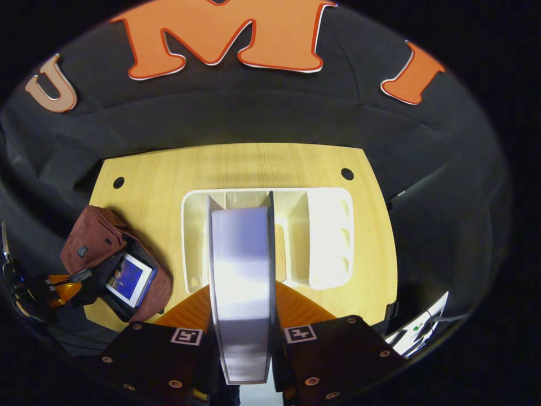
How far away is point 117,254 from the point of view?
1.083 feet

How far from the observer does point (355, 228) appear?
557mm

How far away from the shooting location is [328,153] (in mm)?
670

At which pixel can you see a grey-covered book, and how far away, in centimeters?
(242, 282), 10.1 centimeters

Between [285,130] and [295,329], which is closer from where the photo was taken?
[295,329]

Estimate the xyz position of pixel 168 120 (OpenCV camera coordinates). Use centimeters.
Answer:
(-28.6, -28.0, 42.1)

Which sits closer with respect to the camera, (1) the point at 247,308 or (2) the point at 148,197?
(1) the point at 247,308

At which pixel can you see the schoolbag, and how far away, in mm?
[93, 242], 337 mm

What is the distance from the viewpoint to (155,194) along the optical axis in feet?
1.665

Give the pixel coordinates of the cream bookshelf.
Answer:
(320, 236)

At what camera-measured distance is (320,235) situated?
1.176 ft

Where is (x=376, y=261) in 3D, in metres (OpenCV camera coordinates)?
(0.376, 0.219, 0.519)

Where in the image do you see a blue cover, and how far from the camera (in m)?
(129, 279), 0.344 m

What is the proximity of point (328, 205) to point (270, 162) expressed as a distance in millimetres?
308

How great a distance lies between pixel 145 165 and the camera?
547 millimetres

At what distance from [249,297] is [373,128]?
0.678m

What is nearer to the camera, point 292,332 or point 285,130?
point 292,332

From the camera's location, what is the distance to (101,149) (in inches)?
17.22

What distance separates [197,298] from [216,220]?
6.5 cm

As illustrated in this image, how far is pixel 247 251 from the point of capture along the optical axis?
108 millimetres

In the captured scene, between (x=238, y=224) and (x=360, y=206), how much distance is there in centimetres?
59.4
